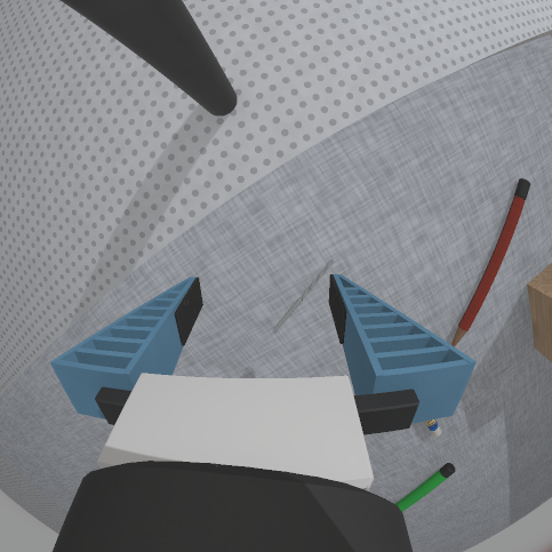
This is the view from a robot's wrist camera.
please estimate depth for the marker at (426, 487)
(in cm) Somewhere near 26.4 cm.
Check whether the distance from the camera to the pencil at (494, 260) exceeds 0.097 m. yes
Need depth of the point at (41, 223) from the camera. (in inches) It's 31.8 in away.
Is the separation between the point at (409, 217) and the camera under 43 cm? yes
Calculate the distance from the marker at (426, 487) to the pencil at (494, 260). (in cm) roughly 28.2 cm
